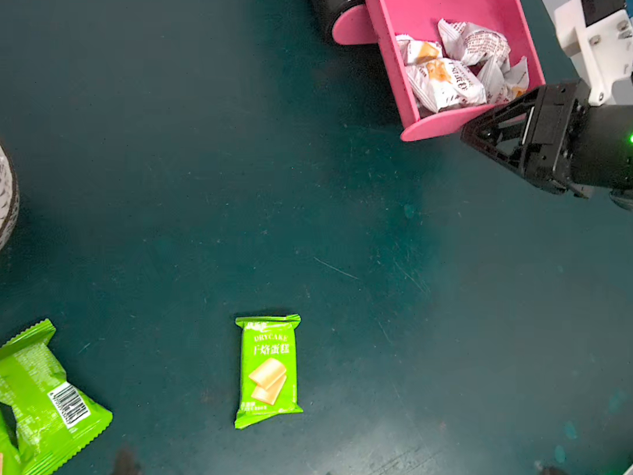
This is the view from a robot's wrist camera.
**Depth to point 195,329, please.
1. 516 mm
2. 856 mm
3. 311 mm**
3. 311 mm

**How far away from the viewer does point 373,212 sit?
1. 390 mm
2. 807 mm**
1. 390 mm

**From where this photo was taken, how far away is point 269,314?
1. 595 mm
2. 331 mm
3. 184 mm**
2. 331 mm

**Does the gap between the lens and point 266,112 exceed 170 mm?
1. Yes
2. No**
1. Yes

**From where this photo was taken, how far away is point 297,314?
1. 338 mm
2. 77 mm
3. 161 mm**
1. 338 mm

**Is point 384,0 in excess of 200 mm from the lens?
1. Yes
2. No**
1. Yes

